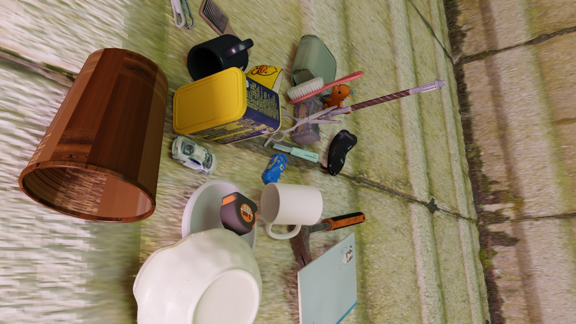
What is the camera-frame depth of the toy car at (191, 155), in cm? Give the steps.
Opposite edges: (172, 144), (215, 168)
Actual span across the view ≈ 7.7 cm
Span in pixels = √((215 − 172)² + (168 − 144)²) = 49 px
Focal length ≈ 410 px
Distance = focal length × actual span ÷ span in pixels = 410 × 7.7 ÷ 49 = 64.4 cm
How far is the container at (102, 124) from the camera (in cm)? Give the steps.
Opposite edges: (98, 49), (98, 221)
Actual span across the view ≈ 19.6 cm
Span in pixels = 221 − 49 = 172 px
Distance = focal length × actual span ÷ span in pixels = 410 × 19.6 ÷ 172 = 46.7 cm
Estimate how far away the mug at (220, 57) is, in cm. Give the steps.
Opposite edges: (187, 59), (253, 45)
Actual span across the view ≈ 11.1 cm
Span in pixels = √((253 − 187)² + (59 − 45)²) = 67 px
Distance = focal length × actual span ÷ span in pixels = 410 × 11.1 ÷ 67 = 67.9 cm
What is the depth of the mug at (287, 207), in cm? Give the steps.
Opposite edges: (259, 209), (322, 209)
Actual span across the view ≈ 11.6 cm
Span in pixels = 322 − 259 = 63 px
Distance = focal length × actual span ÷ span in pixels = 410 × 11.6 ÷ 63 = 75.5 cm
